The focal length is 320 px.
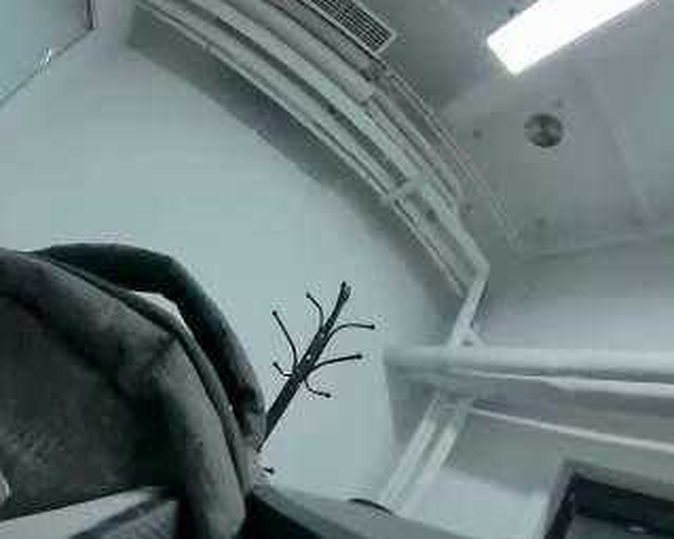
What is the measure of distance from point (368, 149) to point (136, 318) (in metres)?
2.145

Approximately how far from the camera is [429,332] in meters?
2.721

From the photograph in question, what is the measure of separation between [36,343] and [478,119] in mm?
2554

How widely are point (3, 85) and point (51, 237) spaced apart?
37.20 inches

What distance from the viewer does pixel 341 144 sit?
203.6cm

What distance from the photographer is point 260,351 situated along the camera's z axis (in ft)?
5.943

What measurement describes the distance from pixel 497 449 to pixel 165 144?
276.1 cm

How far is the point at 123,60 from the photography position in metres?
1.637

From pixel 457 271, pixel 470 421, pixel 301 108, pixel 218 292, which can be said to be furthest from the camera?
pixel 457 271

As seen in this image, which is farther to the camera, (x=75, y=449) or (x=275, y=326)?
(x=275, y=326)

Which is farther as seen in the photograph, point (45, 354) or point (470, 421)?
point (470, 421)

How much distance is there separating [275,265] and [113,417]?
1910 millimetres

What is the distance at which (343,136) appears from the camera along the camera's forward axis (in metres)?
1.994

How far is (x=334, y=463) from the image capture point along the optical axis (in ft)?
6.558

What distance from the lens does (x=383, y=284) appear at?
97.68 inches

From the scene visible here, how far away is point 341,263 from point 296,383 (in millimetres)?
1277

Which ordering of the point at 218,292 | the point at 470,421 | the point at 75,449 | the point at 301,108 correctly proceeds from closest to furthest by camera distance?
the point at 75,449, the point at 218,292, the point at 301,108, the point at 470,421

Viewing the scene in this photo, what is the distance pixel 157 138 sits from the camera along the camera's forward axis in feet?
5.496

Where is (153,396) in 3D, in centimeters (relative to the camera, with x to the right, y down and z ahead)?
(-5.9, 4.1, 8.7)

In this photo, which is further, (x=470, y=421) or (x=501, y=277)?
(x=501, y=277)

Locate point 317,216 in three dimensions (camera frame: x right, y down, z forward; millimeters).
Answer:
(-121, -360, 2232)

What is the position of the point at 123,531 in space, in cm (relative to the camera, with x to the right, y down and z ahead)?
(-4.6, 6.2, 4.7)

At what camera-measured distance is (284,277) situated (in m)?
1.991
